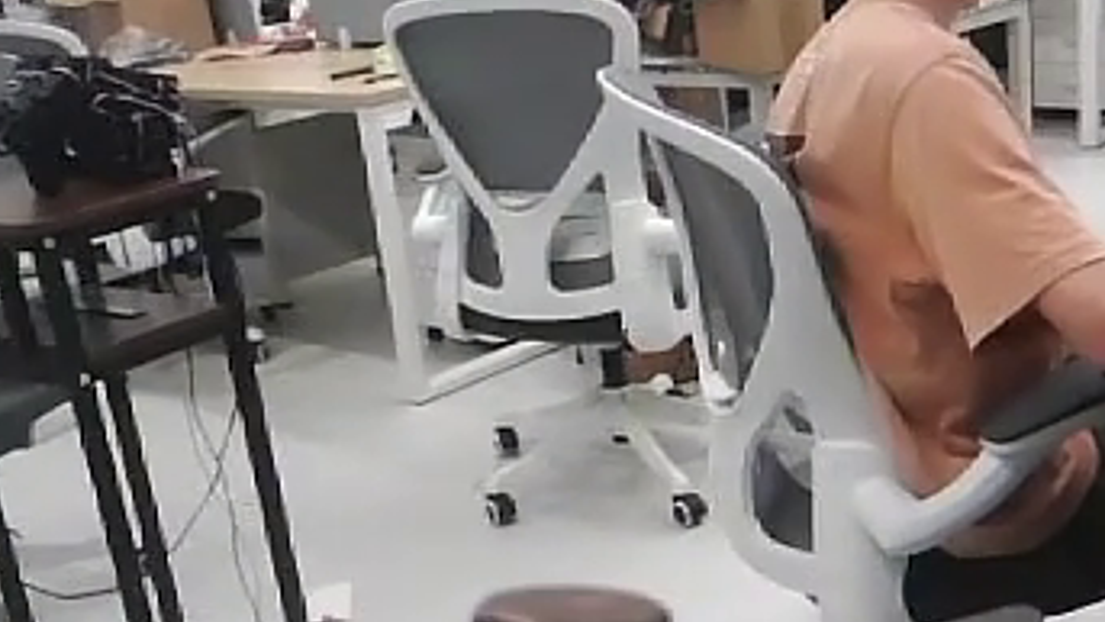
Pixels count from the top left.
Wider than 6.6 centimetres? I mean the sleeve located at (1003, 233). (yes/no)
Yes
